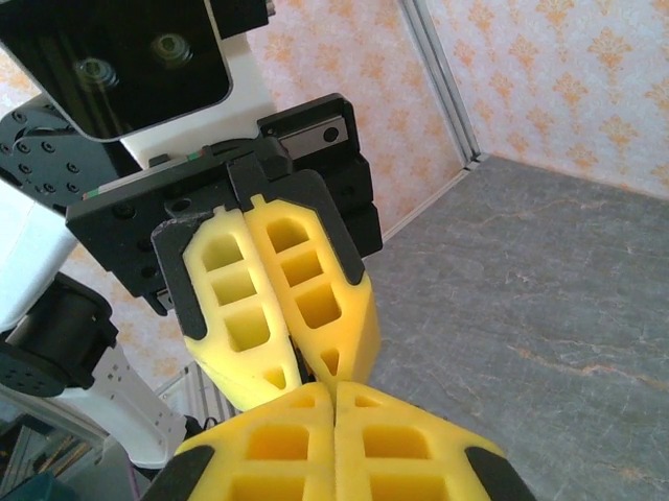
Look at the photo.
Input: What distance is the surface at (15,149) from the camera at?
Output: Around 8.0 in
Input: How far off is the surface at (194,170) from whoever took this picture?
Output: Around 5.1 in
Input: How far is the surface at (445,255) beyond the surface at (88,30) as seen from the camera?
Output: Around 25.3 in
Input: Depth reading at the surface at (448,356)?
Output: Around 22.8 in
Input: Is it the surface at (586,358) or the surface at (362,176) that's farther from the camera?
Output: The surface at (586,358)
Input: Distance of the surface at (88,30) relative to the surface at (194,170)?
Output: Around 1.9 in
